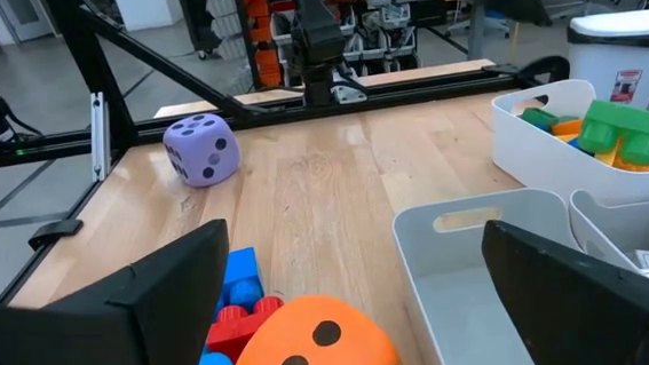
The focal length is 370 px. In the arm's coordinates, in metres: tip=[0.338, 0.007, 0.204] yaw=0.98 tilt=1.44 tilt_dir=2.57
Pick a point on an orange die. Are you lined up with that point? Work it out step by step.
Orange die: pixel (311, 336)
Spot straight below the gripper: below the image
Gap right in the image: about -0.035 m
Gap up in the image: about 0.058 m
Image right, in the arm's axes = (cos(yaw), sin(yaw)) = (cos(0.98), sin(0.98)) = (0.557, 0.830)
Image up, in the arm's axes = (-sin(yaw), cos(yaw)) = (-0.830, 0.557)
Move = gap right * image right + gap up * image up = -0.035 * (0.557, 0.830) + 0.058 * (-0.830, 0.557) = (-0.068, 0.003) m
Goal = tip + move = (0.338, 0.007) + (-0.068, 0.003) = (0.270, 0.010) m
Distance to move = sqrt((-0.068)^2 + 0.003^2) = 0.068 m
Lined up (within 0.02 m)? 0.068 >= 0.02, so no
